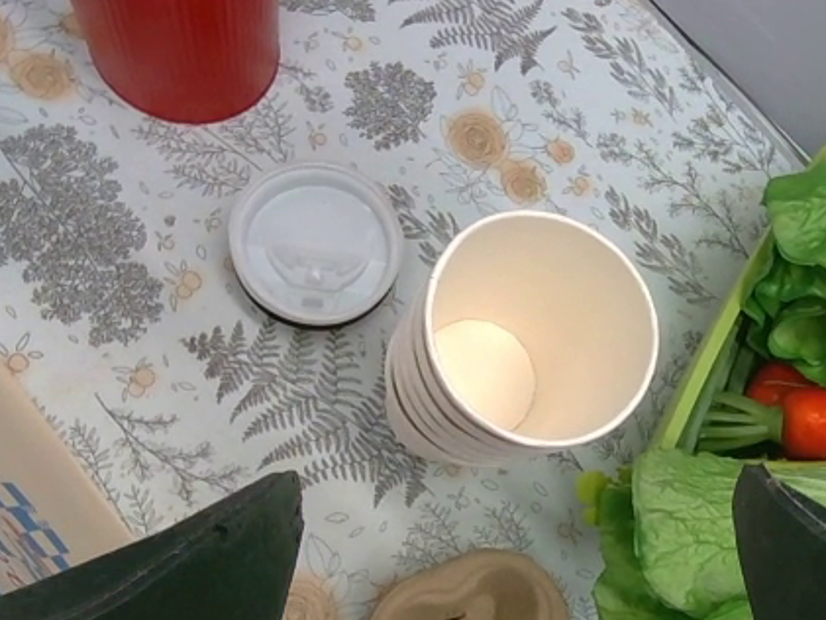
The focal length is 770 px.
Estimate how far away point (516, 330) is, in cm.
37.1
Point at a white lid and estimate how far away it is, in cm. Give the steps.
Location: (312, 226)
Opposite edges: (230, 245), (403, 245)
Apparent size = 403 - 230 = 173 px
True size: about 9.1 cm
Depth = focal length * true size / apparent size = 770 * 9.1 / 173 = 40.5 cm
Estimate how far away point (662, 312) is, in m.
0.520
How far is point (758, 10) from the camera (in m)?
0.538
